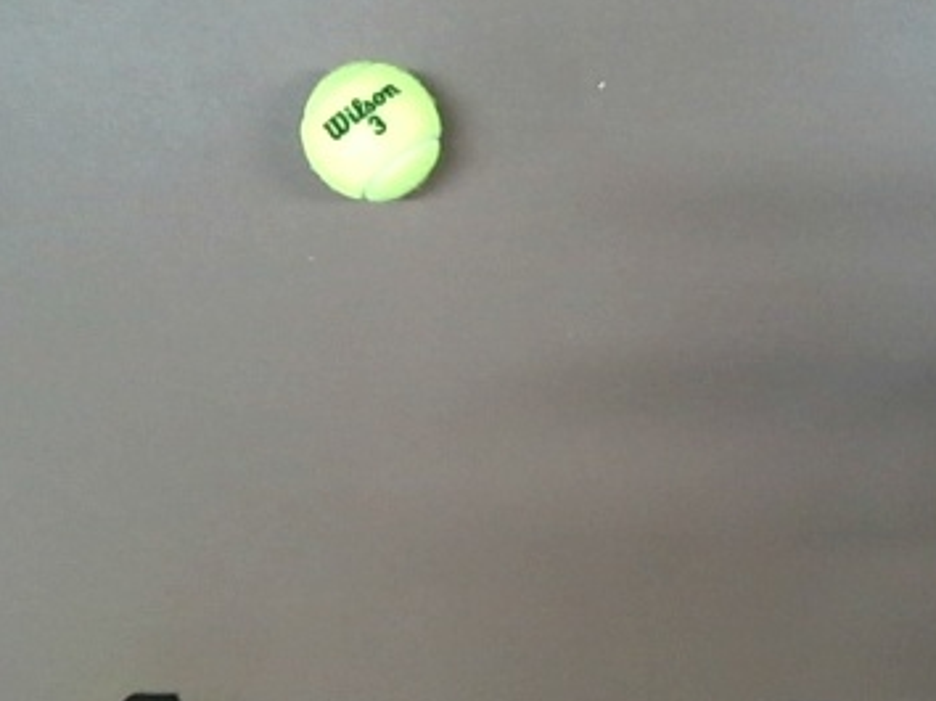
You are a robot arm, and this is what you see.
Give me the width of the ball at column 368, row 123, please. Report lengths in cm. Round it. 7 centimeters.
